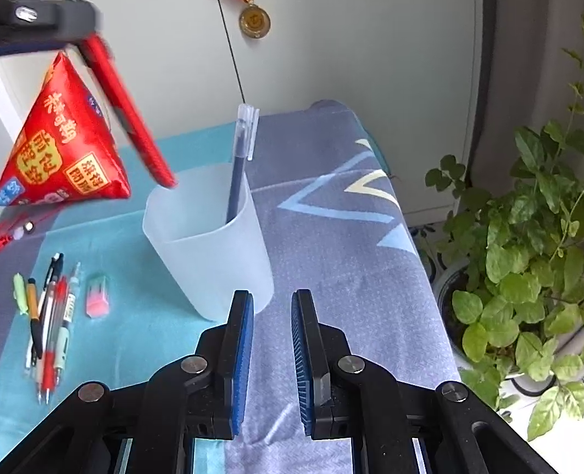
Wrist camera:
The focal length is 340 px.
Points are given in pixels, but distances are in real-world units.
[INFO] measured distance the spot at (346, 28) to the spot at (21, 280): 66.2 cm.
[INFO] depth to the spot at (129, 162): 43.8 cm.
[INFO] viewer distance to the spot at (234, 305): 10.9 cm.
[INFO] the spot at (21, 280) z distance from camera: 29.5 cm.
